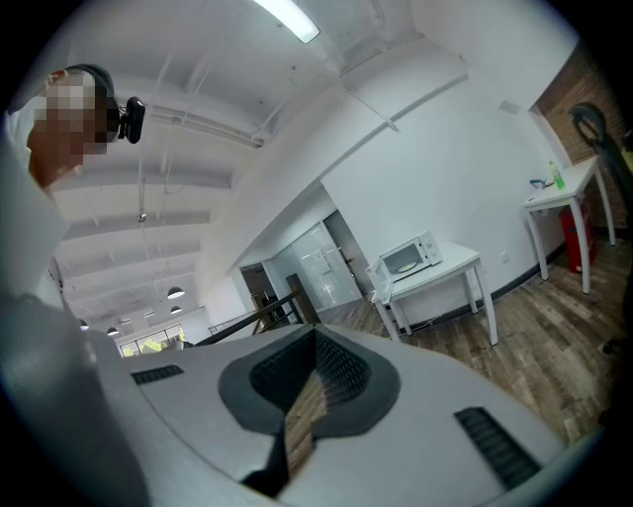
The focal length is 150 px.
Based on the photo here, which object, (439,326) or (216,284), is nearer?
(439,326)

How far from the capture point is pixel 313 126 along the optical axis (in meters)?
1.651

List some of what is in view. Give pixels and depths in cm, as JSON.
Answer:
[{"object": "microwave", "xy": [410, 257], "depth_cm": 110.2}]

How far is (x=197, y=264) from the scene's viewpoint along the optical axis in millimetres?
5060

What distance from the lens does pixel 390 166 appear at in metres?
1.356

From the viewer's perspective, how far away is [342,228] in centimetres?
410.2

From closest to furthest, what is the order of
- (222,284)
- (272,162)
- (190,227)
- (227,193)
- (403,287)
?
(403,287) < (272,162) < (227,193) < (190,227) < (222,284)

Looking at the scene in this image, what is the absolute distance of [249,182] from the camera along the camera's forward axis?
98.25 inches

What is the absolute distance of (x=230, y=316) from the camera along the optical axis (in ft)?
15.048

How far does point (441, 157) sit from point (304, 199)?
1802mm

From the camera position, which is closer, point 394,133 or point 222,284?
point 394,133

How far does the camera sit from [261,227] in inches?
98.35

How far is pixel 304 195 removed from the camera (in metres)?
2.053

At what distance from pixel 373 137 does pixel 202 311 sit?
720.4cm

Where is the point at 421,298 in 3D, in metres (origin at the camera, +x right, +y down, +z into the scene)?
(1.171, 0.508, 1.415)

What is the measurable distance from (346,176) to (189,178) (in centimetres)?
287.5

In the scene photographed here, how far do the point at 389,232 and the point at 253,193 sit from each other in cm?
228.8

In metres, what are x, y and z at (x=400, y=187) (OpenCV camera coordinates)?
(0.867, -0.663, 1.351)
